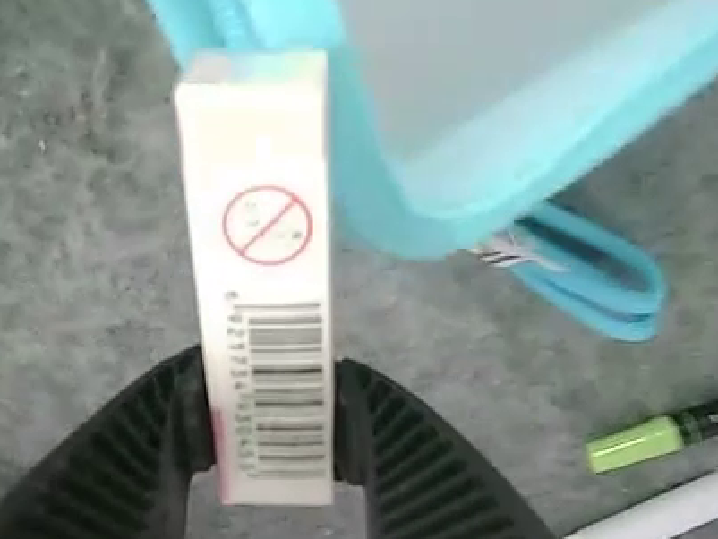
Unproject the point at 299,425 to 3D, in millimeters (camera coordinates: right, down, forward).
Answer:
(-9, 23, 122)

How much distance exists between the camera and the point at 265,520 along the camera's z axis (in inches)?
9.92

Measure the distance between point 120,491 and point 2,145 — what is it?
137 mm

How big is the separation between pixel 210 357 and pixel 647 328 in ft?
0.504

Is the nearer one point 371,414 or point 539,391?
point 371,414

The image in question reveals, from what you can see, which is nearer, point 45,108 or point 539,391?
point 45,108

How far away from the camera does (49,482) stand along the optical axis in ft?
0.314

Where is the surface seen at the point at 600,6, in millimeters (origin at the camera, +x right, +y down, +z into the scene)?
(59, -64, 197)

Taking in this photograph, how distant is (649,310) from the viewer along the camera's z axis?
227 millimetres

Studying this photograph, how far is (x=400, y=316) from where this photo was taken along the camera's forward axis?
0.748 ft

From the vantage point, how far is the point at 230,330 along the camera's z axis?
0.112 meters

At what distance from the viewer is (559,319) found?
232 millimetres

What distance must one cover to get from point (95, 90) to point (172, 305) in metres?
0.061

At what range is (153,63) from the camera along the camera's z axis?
0.649 feet

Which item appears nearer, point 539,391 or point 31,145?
point 31,145

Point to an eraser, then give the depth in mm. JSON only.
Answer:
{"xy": [256, 178], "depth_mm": 99}

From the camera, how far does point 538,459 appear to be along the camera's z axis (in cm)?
24.8

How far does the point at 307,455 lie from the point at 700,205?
0.481ft
